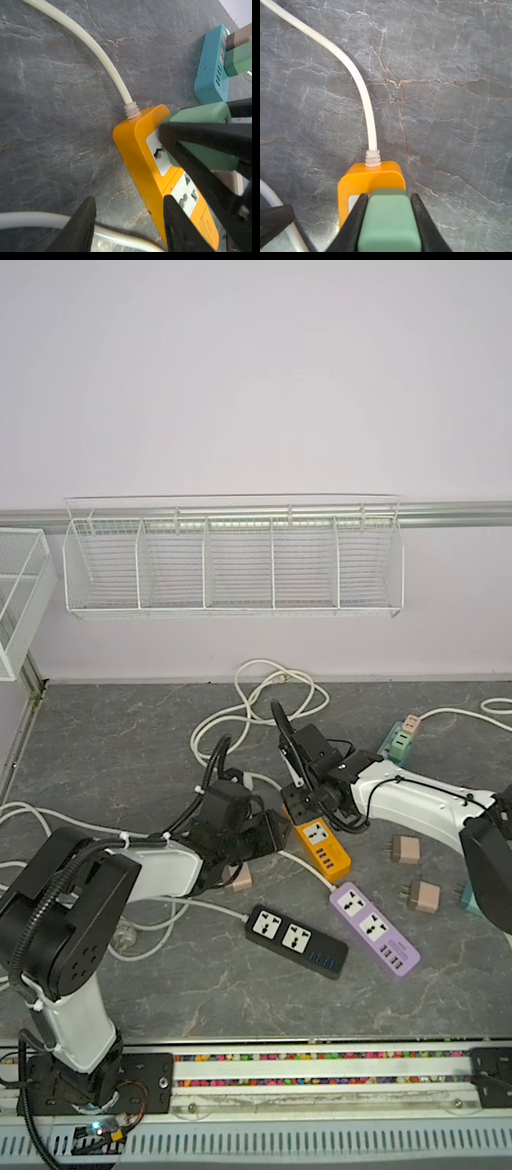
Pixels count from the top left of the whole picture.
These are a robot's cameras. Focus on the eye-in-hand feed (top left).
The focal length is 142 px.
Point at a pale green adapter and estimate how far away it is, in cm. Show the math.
Location: (243, 58)
Opposite edges: (239, 46), (249, 70)
Size in the image = √((249 - 239)² + (70 - 46)²) = 26 px
Actual size ≈ 4.4 cm
Distance from the camera = focal length × actual size / size in the image = 142 × 4.4 / 26 = 24.0 cm
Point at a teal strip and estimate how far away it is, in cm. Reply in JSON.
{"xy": [209, 74], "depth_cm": 22.1}
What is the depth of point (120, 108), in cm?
13.7
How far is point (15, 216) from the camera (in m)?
0.08
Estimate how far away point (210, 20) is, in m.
0.32
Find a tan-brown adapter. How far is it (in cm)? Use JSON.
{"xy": [243, 36], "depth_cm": 24.2}
